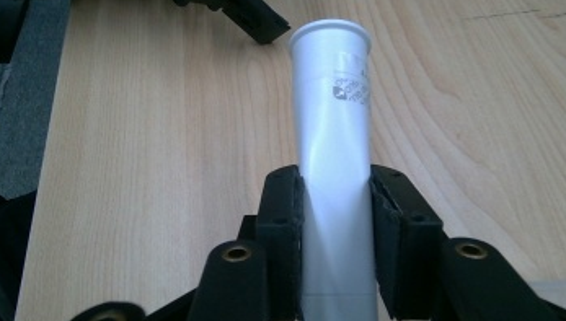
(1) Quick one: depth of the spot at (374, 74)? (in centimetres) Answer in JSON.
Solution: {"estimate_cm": 23.5}
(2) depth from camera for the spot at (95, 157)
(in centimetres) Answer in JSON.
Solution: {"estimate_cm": 21.2}
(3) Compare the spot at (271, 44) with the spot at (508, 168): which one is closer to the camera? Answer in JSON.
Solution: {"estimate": "spot at (508, 168)"}
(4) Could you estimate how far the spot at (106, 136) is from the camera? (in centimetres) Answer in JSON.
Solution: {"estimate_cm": 21.8}
